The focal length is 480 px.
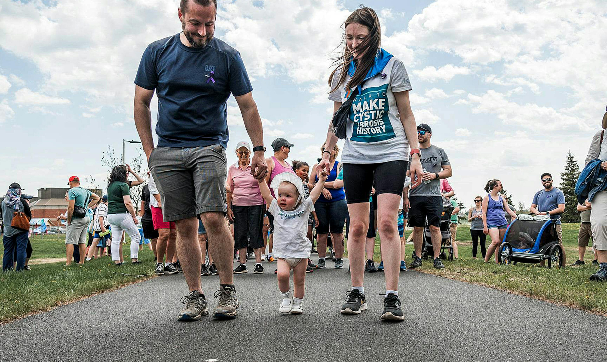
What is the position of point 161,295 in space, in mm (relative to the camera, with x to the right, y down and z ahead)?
(-1534, 1231, 5184)

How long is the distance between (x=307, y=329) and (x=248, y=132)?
171cm

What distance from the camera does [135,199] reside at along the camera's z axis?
127ft

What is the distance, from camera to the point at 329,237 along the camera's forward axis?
14.4 m

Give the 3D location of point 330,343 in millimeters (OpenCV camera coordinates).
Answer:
(162, 956, 2836)

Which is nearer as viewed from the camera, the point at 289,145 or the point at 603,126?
the point at 603,126

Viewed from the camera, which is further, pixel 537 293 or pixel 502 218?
pixel 502 218

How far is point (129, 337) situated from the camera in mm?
3094

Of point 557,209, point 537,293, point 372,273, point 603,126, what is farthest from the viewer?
point 557,209

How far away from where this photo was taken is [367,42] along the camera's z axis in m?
3.94

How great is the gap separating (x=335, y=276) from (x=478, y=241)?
24.8 m

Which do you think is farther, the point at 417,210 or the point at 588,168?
the point at 417,210

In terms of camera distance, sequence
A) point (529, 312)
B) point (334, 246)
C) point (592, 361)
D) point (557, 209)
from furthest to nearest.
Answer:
point (557, 209) > point (334, 246) > point (529, 312) > point (592, 361)

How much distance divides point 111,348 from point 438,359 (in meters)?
1.87

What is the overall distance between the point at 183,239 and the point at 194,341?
1112 mm

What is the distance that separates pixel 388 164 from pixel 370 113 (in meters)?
0.46

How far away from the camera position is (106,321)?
370cm

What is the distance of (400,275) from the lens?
6.73m

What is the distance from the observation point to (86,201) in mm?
11188

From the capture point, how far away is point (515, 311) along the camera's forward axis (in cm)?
381

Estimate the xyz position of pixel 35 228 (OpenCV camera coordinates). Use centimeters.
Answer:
(-2978, 530, 5341)

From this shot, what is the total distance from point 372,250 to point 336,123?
377 cm

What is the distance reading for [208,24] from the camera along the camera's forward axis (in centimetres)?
369
